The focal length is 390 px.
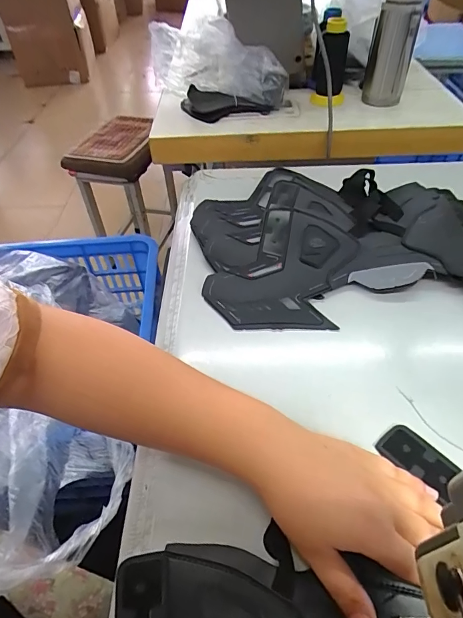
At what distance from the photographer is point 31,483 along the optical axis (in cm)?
38.5

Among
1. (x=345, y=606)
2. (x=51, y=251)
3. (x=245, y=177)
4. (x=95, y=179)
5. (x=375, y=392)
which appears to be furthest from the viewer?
(x=95, y=179)

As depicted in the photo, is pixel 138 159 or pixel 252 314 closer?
pixel 252 314

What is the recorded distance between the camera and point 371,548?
24.4 cm

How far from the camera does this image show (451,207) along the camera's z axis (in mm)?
494

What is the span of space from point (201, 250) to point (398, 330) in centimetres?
25.1

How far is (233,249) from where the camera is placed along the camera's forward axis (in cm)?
47.8

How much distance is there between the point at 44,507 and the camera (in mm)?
373

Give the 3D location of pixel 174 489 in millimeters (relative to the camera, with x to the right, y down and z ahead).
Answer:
(-46, 145, 314)

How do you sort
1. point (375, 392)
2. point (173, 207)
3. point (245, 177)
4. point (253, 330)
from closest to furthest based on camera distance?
point (253, 330), point (375, 392), point (245, 177), point (173, 207)

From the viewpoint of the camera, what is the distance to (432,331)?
440 mm

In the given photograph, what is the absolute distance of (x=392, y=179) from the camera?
660mm

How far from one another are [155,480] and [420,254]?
1.201ft

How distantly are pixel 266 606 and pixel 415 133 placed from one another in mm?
695

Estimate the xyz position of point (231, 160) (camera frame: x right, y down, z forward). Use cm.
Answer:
(-0.1, -25.2, 66.3)

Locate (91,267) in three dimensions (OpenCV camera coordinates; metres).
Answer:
(-0.281, -0.084, 0.782)

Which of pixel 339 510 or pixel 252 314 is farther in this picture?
pixel 252 314

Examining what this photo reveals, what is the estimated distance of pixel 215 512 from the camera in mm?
297

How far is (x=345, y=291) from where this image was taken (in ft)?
1.449

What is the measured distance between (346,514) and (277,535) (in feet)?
0.208

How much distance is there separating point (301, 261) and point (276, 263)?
2.9 cm

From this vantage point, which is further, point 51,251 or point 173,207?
point 173,207

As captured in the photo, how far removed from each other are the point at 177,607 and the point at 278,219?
402 mm
